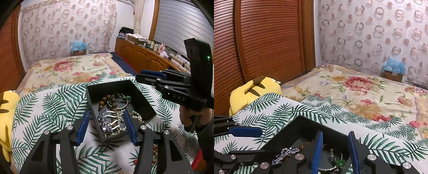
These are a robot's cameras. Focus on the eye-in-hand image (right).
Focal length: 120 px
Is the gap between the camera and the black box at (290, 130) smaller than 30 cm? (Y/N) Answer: Y
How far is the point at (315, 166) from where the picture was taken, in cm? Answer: Its depth is about 6.7 cm.
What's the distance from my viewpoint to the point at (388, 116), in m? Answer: Estimated at 0.641 m.
